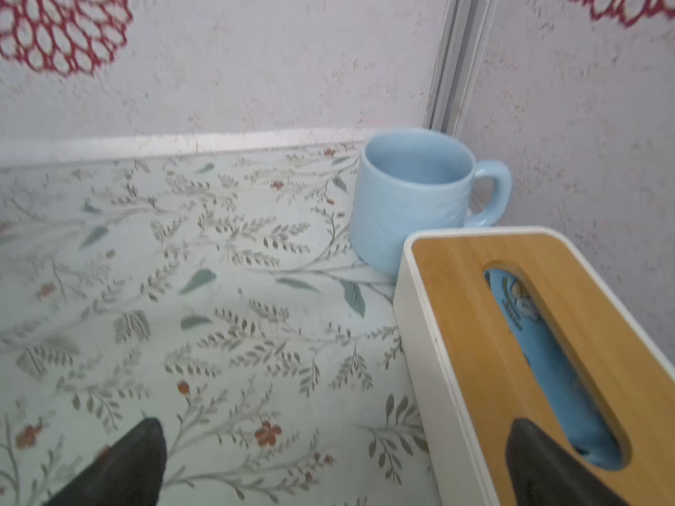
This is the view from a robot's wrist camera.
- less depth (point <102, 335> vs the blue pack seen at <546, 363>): The blue pack seen at <546, 363>.
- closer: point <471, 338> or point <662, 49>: Point <471, 338>.
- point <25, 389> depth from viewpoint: 22 cm.
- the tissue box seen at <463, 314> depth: 21 cm.
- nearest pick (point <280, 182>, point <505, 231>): Point <505, 231>.
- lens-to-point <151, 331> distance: 26 cm.
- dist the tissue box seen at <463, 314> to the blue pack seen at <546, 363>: 6 cm.
